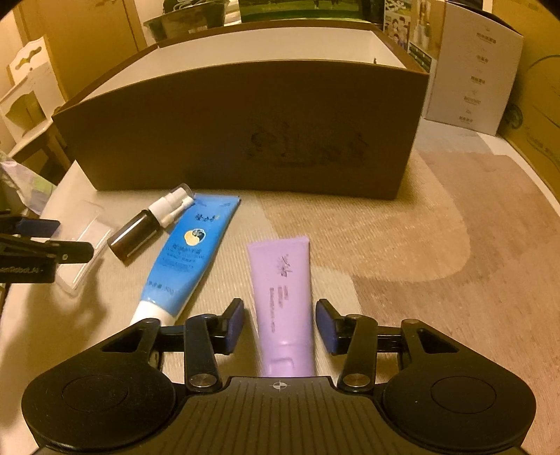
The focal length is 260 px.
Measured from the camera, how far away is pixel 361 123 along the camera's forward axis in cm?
15.9

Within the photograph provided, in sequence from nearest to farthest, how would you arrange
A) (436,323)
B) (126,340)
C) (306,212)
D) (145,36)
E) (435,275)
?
(126,340)
(436,323)
(435,275)
(306,212)
(145,36)

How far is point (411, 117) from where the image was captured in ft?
0.48

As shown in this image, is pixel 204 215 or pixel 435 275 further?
pixel 204 215

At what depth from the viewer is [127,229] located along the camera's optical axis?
195mm

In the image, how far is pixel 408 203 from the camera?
211 millimetres

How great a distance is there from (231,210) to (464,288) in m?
0.20

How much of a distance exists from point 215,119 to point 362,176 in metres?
0.12

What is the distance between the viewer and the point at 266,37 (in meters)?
0.29

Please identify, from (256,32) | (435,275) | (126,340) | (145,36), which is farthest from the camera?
(145,36)

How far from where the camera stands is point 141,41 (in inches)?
45.33

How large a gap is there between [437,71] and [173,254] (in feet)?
1.19

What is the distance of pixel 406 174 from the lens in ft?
0.76

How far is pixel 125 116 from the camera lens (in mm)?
172

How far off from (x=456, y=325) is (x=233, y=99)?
0.22 meters

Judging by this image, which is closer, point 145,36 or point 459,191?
point 459,191

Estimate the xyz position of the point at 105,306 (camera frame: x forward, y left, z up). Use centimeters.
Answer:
(17.8, 14.5, -5.4)

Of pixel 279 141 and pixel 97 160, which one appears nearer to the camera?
pixel 279 141

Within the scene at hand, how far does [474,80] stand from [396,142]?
231 mm

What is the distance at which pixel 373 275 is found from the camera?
177 millimetres

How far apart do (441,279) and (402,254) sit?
0.04 meters

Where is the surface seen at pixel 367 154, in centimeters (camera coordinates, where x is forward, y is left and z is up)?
(18.0, -6.5, 6.5)

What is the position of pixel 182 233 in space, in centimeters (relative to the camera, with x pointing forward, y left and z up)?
(20.3, 7.9, 0.7)
